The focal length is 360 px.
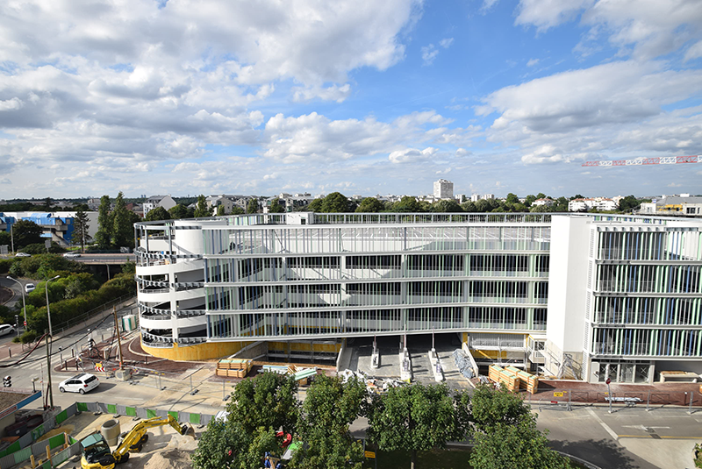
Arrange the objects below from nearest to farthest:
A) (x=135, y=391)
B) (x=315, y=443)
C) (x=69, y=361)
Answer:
(x=315, y=443), (x=135, y=391), (x=69, y=361)

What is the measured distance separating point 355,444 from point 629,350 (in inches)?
1364

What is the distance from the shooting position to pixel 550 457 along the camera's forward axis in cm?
1997

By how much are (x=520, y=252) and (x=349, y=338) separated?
25.2 meters

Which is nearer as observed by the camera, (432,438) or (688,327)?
(432,438)

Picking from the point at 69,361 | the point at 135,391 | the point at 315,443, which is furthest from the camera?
the point at 69,361

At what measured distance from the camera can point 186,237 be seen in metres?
42.2

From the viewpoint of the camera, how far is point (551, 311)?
43469 millimetres

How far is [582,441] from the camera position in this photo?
29.8m

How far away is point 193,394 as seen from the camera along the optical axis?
120 feet

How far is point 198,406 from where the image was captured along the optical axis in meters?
34.5

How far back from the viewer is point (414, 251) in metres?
44.3

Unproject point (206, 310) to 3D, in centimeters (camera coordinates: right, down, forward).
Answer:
(-1698, 898, 4244)

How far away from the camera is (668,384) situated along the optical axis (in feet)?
128

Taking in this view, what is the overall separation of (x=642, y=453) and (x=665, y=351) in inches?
616

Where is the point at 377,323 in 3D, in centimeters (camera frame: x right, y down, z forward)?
(339, 1134, 4572)

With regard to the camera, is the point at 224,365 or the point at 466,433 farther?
the point at 224,365

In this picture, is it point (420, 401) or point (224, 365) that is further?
point (224, 365)

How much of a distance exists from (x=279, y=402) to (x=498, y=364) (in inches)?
1236

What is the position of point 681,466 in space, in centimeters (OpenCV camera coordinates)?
(2474, 1741, 2702)

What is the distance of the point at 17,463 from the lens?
1049 inches

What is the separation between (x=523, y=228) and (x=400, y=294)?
17625mm

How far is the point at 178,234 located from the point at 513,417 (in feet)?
125
